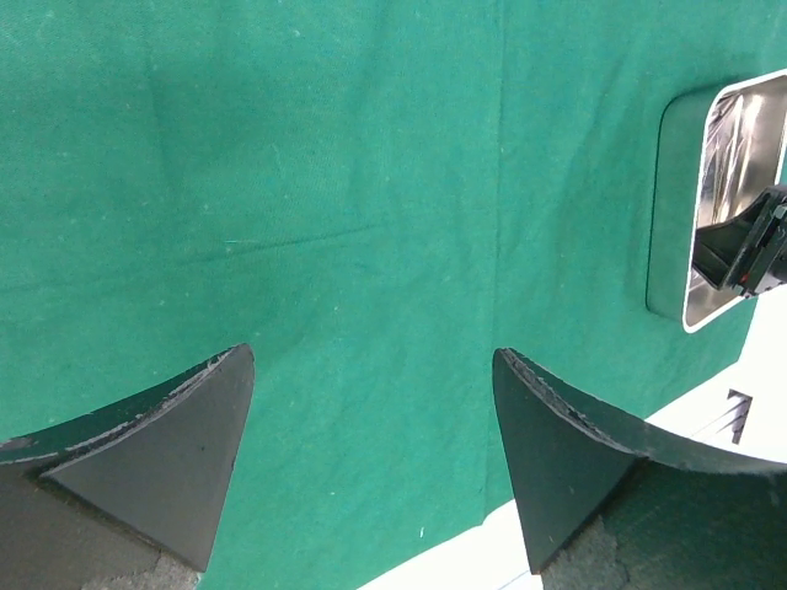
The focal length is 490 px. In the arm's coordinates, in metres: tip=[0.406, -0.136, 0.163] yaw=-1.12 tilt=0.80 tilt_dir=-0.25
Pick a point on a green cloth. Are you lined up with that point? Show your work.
Green cloth: at (381, 191)
Spot straight below the gripper: (239, 264)
Offset right in the image ≈ 0.090 m
Offset up in the image ≈ 0.035 m
Image right, in the arm's axes = (cos(yaw), sin(yaw)) = (cos(-1.12), sin(-1.12)) = (0.436, -0.900)
Image up, in the arm's axes = (-sin(yaw), cos(yaw)) = (0.900, 0.436)
Move = offset right × image right + offset up × image up = 0.090 × (0.436, -0.900) + 0.035 × (0.900, 0.436) = (0.071, -0.066) m
New position = tip + move = (0.406, -0.136) + (0.071, -0.066) = (0.477, -0.202) m
Distance to move = √(0.071² + (-0.066)²) = 0.097 m
Lined up (within 0.02 m)? 0.097 ≥ 0.02, so no
